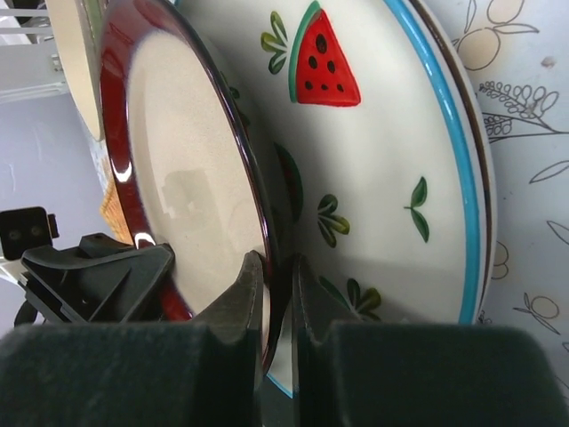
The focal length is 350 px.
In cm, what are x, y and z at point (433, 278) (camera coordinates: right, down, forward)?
(4.3, 1.8, 10.1)

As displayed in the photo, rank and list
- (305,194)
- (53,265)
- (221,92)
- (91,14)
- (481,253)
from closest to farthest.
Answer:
(481,253), (221,92), (305,194), (91,14), (53,265)

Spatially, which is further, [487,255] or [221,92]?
[221,92]

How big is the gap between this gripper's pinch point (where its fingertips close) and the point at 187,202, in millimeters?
89

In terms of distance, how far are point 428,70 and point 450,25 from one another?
1.42 inches

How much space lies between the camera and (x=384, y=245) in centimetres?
11.6

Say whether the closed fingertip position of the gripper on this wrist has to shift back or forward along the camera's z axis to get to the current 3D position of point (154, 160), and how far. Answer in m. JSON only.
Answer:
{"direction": "forward", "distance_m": 0.082}

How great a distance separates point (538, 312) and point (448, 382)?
0.313 ft

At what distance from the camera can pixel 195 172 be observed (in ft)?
0.625

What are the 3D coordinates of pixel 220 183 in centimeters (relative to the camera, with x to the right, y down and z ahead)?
(-3.1, -1.6, 17.0)

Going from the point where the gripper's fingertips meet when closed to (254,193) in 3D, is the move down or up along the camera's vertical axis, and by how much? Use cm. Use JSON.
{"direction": "up", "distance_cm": 2.7}

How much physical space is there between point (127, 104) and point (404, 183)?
19.6 centimetres

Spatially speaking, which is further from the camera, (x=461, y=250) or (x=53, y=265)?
(x=53, y=265)

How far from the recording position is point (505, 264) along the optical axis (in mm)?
107

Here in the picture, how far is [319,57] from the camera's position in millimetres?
117

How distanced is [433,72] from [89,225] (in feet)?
2.765

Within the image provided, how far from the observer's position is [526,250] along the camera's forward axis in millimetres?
101

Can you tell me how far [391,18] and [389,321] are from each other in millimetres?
95

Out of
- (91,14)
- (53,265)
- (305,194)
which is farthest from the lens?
(53,265)

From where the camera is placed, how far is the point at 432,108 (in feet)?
0.285

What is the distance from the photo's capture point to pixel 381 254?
0.118 meters

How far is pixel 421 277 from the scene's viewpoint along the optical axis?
0.106 meters

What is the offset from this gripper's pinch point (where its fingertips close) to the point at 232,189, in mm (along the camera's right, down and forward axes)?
(-23, -32, 12)

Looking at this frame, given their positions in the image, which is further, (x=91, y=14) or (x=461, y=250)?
(x=91, y=14)

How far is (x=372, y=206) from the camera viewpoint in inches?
4.55

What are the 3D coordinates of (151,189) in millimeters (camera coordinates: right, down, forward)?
(-95, -20, 249)

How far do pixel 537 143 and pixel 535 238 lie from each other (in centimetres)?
2.7
